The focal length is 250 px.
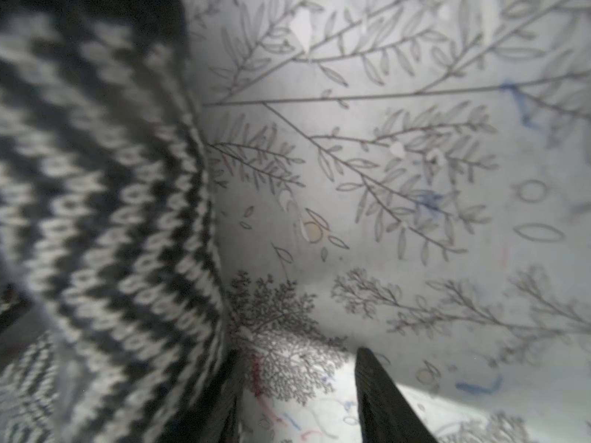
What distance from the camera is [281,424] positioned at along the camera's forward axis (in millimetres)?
121

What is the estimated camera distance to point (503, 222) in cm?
6.9

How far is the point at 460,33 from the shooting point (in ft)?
0.20

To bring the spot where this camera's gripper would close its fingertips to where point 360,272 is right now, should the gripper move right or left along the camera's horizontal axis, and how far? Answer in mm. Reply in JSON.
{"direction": "right", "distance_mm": 21}

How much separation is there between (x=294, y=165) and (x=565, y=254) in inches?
3.17

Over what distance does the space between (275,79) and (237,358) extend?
0.287 ft

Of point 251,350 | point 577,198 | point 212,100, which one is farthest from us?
point 251,350

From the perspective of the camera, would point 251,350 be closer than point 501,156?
No

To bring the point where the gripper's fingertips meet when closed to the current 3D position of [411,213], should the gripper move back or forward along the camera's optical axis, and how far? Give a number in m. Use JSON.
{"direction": "back", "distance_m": 0.019}

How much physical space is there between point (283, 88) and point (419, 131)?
42 millimetres

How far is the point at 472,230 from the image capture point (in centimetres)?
7.2

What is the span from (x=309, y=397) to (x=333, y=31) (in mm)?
128

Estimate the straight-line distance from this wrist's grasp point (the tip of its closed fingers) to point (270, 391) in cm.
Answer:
3.5

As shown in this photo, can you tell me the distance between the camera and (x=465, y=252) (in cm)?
7.4

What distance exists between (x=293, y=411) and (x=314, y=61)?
13.3 cm

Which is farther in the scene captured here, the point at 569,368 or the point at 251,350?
the point at 251,350

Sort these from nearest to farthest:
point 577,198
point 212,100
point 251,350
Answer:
point 577,198, point 212,100, point 251,350

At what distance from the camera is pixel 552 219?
0.07 meters

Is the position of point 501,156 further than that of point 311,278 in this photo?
No

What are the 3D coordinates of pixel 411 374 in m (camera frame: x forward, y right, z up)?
(0.092, 0.043, -0.053)

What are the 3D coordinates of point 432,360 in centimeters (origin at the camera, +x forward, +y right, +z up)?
(8.8, 4.9, -4.6)

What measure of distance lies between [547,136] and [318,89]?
60mm

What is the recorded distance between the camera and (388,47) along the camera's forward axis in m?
0.07

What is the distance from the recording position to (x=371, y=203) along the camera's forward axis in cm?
7.9

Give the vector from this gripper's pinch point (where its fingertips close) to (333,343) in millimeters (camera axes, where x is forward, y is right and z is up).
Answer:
(3, 13, 6)

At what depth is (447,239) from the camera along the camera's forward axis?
75 millimetres

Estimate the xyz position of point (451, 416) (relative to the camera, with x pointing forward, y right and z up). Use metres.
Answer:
(0.092, 0.058, -0.068)
